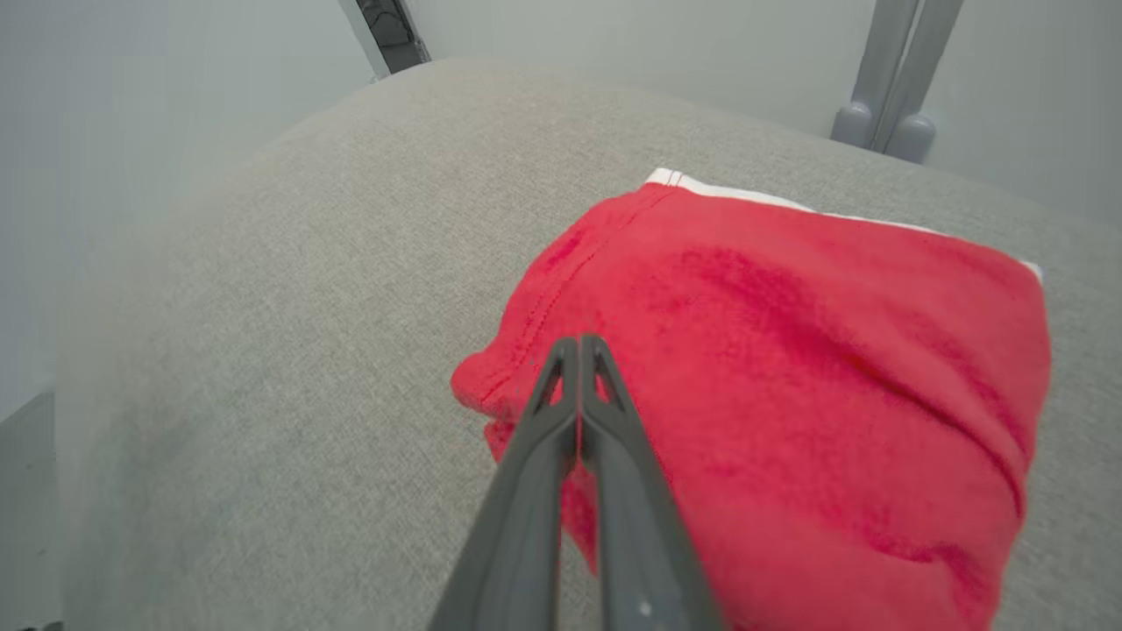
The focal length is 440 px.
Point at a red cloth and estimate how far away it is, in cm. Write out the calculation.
Position in the image: (827, 340)
Edges: (473, 355), (1027, 469)
Apparent span = √((1027 − 473)² + (469 − 355)²) = 566 px
True span ≈ 15.3 cm
Distance from the camera = focal length × true span ÷ apparent span = 440 × 15.3 ÷ 566 = 11.9 cm
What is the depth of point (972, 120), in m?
0.433
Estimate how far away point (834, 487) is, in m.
0.101
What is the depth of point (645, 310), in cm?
13.7
